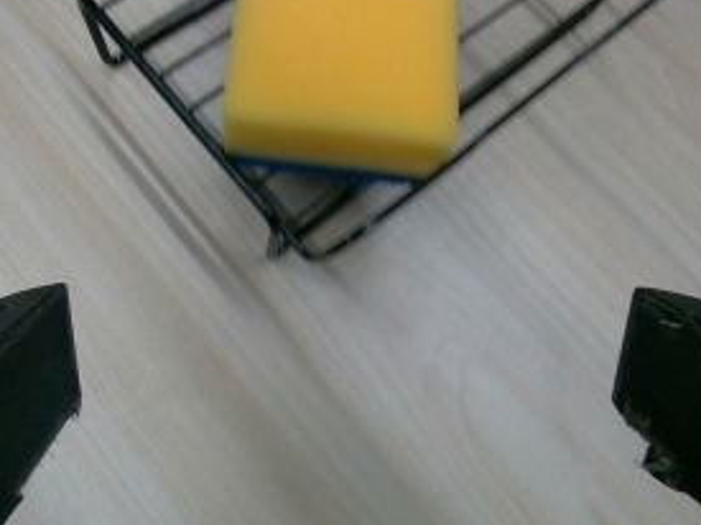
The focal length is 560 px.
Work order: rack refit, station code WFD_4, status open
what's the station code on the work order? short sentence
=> The station code is WFD_4.
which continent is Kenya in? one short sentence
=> Kenya is in Africa.
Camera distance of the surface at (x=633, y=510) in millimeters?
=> 216mm
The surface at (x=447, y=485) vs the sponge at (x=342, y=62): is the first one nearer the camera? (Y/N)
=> N
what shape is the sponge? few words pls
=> A rectangular block
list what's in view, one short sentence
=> A yellow and blue sponge on a black wire rack, a pale wood-grain surface, and two dark gripper fingers at the edges.
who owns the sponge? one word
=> Unknown
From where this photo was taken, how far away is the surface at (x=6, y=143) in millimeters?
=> 205mm
